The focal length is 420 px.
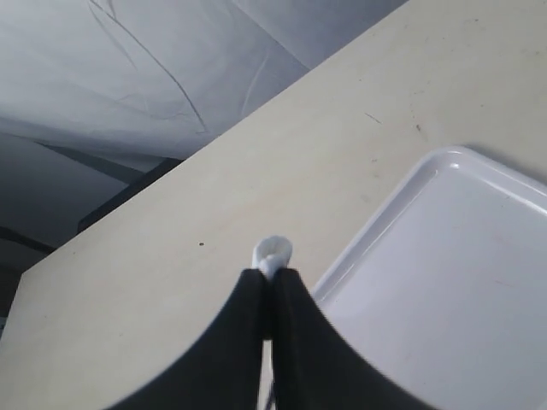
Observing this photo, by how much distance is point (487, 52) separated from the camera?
0.392 metres

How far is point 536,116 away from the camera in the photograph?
1.099ft

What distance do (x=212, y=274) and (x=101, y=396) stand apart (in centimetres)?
23.9

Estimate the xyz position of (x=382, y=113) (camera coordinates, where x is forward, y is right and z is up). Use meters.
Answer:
(0.449, 0.118, 0.079)

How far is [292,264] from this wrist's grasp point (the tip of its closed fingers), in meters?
0.328

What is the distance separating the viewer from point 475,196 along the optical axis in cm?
33.8

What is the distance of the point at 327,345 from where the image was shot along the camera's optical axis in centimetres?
7.9

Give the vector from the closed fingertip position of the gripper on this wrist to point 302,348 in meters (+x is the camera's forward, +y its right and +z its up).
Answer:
(-0.043, 0.006, 0.002)

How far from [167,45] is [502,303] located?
604 millimetres

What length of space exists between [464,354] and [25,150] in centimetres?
121.9

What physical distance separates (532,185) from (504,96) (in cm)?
9.5

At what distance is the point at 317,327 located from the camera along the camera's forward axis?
0.085 metres

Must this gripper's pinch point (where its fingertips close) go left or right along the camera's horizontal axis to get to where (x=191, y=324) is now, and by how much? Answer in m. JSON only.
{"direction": "left", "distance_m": 0.097}

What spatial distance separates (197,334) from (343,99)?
0.328 meters

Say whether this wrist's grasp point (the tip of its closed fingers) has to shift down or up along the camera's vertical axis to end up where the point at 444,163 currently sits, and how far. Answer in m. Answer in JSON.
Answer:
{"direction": "up", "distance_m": 0.052}

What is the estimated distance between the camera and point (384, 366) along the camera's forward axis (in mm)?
328

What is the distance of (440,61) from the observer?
42.6 cm

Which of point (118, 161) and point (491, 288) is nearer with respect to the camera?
point (491, 288)

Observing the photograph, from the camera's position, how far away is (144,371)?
21.00 inches

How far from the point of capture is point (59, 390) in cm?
66.2

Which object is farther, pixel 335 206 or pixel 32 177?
pixel 32 177

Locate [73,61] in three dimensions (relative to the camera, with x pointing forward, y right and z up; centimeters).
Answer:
(71.6, -33.4, 21.2)

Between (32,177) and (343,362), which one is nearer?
(343,362)

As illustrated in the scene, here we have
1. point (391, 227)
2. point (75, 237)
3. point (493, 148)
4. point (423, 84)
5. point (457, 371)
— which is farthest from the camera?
point (75, 237)

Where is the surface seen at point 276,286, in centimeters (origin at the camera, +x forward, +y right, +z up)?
(10.4, 0.1, -2.5)

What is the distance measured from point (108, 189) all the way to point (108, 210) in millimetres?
69

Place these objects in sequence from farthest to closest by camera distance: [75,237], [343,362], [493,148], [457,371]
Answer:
1. [75,237]
2. [493,148]
3. [457,371]
4. [343,362]
